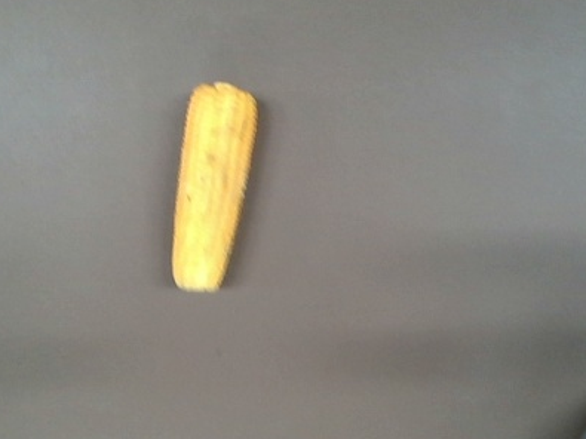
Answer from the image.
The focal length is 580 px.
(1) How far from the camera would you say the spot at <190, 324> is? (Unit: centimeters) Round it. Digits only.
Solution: 47
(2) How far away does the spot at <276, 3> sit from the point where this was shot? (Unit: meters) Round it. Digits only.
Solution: 0.45
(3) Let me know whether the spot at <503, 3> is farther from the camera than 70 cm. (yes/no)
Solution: No
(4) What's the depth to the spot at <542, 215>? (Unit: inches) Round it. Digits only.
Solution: 19
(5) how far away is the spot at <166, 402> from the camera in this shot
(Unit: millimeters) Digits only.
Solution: 481
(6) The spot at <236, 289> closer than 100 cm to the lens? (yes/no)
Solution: Yes
